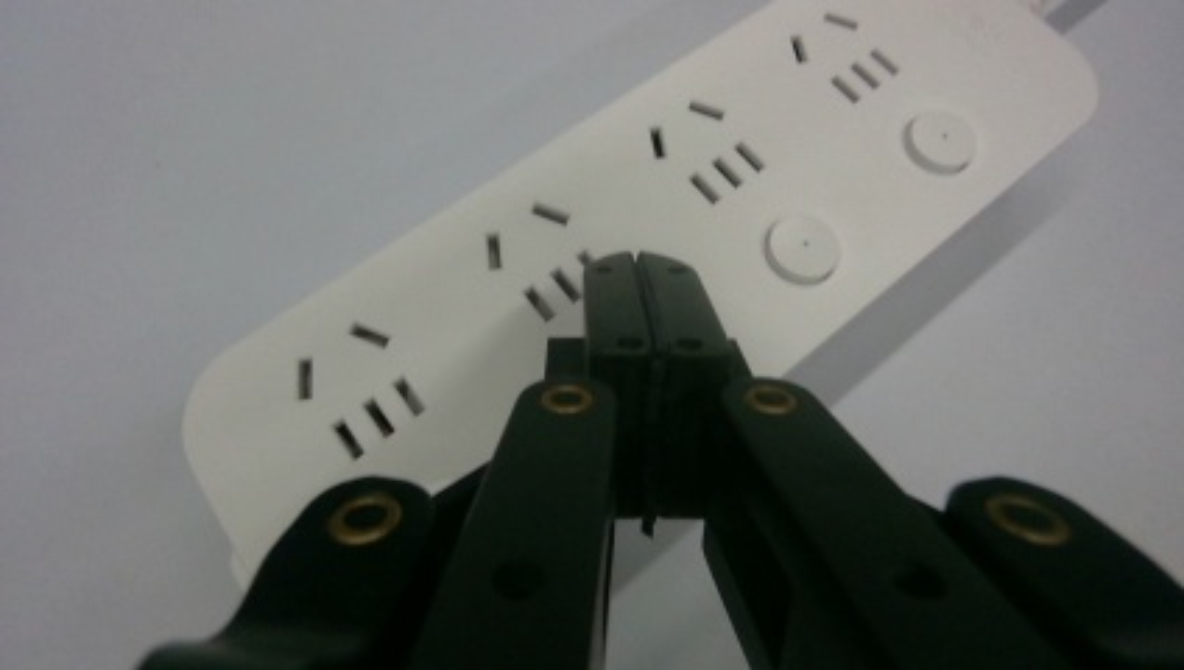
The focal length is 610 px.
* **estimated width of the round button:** 1.5 centimeters.
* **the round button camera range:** 12.1 centimeters.
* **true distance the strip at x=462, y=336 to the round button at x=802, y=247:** 6.9 centimeters.
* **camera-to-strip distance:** 11.4 centimeters.
